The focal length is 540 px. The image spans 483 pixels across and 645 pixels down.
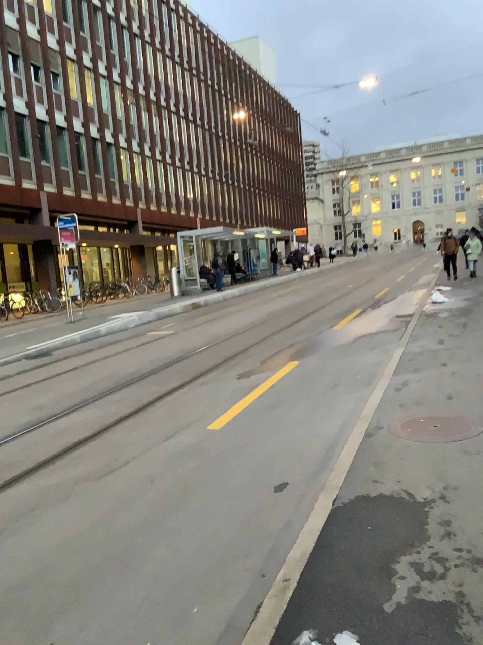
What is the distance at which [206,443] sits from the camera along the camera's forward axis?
4.98m

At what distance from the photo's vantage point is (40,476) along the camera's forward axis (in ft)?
14.9

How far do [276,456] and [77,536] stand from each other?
1691 millimetres

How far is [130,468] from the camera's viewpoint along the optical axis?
4.56m

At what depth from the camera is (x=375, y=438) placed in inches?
172

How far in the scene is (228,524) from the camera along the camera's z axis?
135 inches

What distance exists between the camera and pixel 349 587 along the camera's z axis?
8.14 feet

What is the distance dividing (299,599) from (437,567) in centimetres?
68

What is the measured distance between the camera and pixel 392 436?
4363 millimetres

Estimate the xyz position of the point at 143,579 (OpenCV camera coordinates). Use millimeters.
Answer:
(-529, 1437, 2924)

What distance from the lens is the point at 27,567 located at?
3.16 m

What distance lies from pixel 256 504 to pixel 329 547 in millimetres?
870

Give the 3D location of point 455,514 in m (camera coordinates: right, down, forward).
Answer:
(1.20, 1.11, 3.01)

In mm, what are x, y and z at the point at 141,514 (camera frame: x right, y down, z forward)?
(-689, 1372, 3713)

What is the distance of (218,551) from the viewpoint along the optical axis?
311 cm
